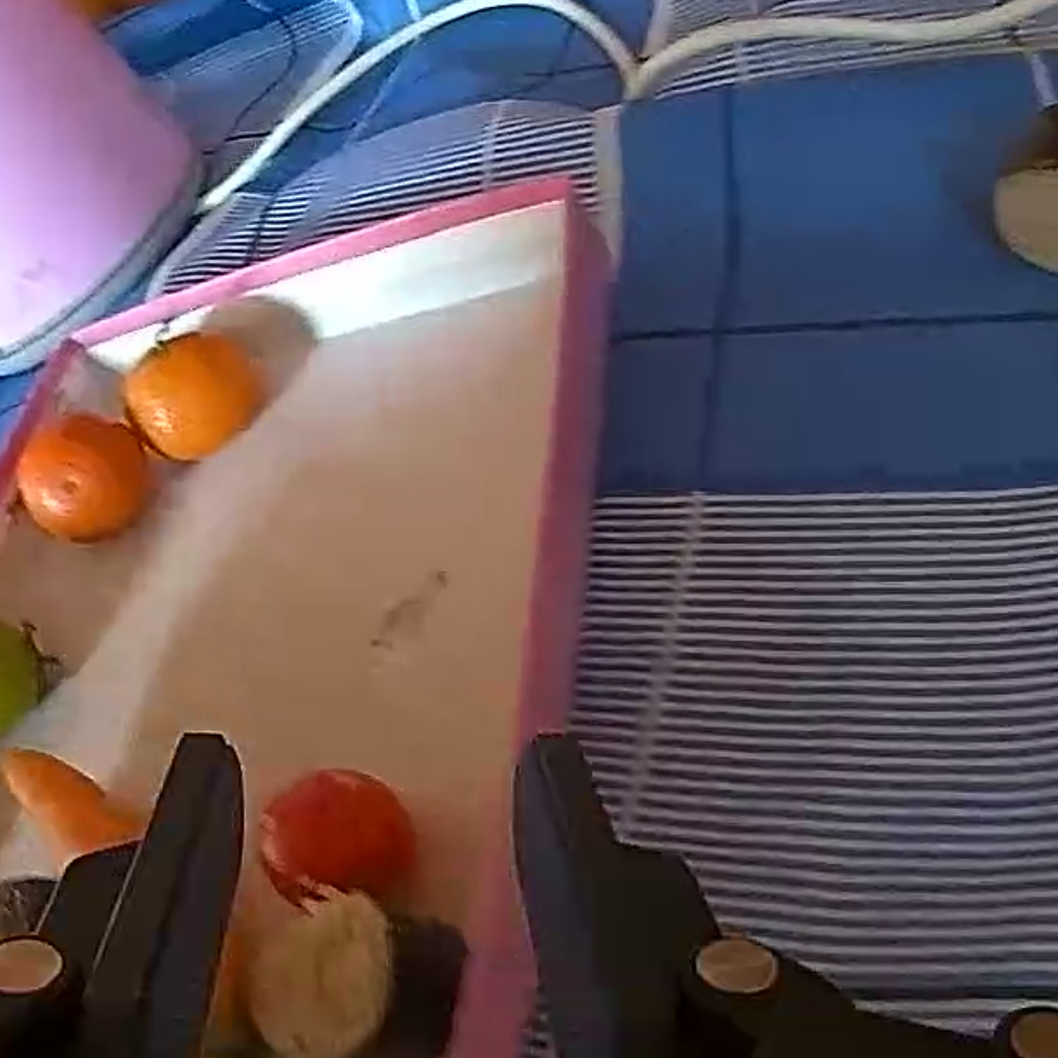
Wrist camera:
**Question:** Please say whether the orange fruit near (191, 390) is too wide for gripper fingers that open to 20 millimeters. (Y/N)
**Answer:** Y

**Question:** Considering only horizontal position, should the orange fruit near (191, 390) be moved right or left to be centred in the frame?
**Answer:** right

